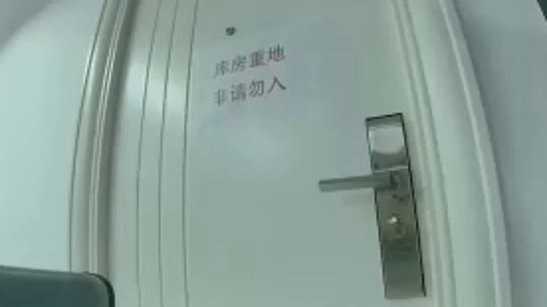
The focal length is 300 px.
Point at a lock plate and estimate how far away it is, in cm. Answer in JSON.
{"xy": [389, 206], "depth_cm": 51.4}
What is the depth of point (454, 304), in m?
0.425
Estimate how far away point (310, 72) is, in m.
0.619
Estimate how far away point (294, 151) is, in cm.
59.7
